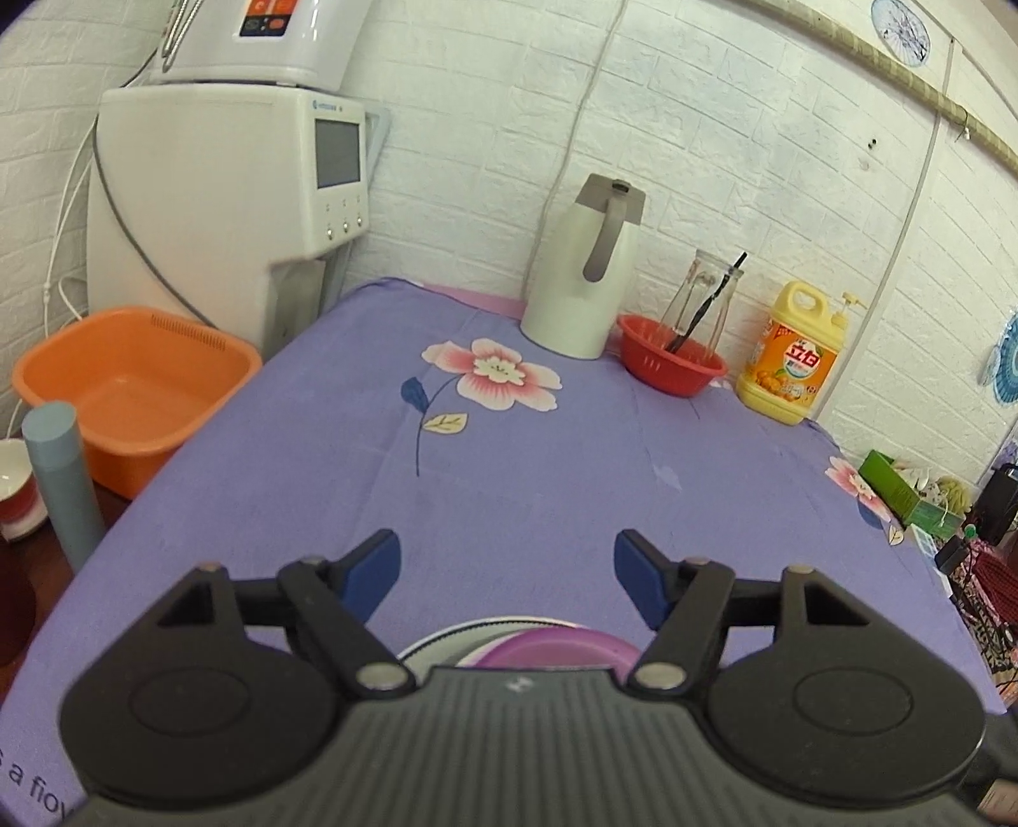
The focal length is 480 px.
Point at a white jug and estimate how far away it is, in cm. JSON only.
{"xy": [583, 287], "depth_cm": 61.5}
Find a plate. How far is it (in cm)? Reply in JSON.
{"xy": [432, 643], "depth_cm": 19.5}
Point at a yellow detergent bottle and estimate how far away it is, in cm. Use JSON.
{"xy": [793, 357], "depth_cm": 70.1}
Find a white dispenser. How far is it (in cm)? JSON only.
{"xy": [228, 210], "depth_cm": 47.9}
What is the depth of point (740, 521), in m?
0.437
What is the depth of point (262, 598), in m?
0.083
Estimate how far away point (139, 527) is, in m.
0.212
